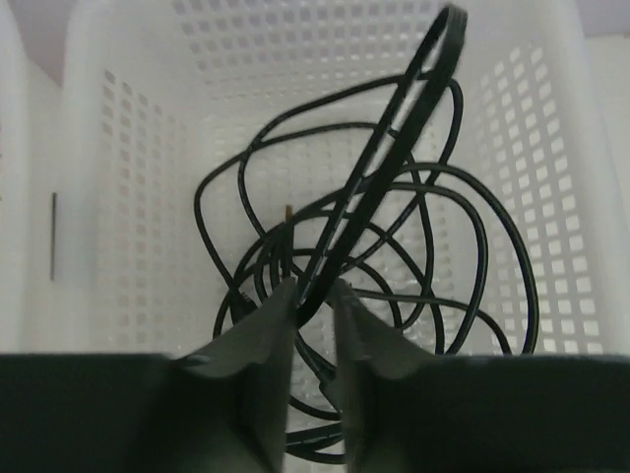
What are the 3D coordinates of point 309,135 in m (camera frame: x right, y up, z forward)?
(-0.006, 0.079, 0.286)

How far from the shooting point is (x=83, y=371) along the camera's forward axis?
1.30 inches

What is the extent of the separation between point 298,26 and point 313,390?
23.3 cm

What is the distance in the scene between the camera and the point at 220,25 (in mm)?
231

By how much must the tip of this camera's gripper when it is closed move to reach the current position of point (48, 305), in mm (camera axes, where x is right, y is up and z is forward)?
(-112, -10, 12)

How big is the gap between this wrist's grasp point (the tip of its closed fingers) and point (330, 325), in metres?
0.12

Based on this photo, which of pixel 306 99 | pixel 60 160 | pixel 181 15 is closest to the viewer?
pixel 60 160

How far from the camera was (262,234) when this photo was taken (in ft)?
0.87

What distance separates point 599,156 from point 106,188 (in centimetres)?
24.8

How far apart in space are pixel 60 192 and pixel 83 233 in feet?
0.07

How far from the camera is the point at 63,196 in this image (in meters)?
0.17

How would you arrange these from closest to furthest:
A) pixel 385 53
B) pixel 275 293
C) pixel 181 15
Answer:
pixel 275 293, pixel 181 15, pixel 385 53

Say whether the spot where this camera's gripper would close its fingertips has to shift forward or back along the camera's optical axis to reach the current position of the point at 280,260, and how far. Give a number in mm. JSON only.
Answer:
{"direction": "forward", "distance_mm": 86}

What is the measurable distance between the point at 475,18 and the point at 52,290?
0.872 ft

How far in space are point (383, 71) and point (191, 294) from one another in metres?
0.21

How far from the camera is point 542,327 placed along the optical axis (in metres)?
0.21

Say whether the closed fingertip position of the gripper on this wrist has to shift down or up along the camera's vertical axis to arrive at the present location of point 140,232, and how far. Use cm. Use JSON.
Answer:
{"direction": "up", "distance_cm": 2.3}

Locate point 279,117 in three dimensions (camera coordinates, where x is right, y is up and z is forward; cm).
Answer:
(-2.4, 7.7, 23.9)

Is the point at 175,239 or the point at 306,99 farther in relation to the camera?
the point at 306,99

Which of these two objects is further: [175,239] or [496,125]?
[175,239]

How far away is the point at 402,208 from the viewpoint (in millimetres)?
276

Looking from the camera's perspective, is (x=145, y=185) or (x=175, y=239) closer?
(x=145, y=185)

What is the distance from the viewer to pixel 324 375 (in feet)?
0.78

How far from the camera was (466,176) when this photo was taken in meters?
0.21

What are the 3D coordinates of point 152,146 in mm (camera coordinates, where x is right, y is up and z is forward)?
(-106, 62, 247)

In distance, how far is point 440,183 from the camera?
0.27 metres

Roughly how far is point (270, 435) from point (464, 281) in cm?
22.0
